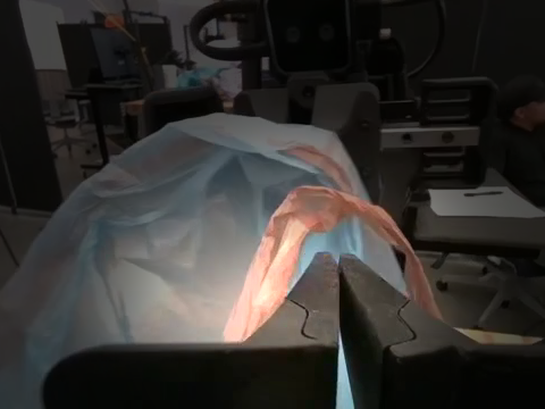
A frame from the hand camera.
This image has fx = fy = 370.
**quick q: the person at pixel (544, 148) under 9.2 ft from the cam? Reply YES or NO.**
YES

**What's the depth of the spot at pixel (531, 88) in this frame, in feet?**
5.0 ft

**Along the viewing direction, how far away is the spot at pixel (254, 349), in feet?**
0.1 ft

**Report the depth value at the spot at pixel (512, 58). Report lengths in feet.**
6.3 ft

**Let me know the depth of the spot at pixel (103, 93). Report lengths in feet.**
12.0 ft

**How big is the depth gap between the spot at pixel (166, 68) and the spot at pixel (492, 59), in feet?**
1.4 ft

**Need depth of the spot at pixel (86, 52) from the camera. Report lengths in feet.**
11.6 ft

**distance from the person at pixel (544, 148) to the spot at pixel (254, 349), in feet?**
6.5 ft

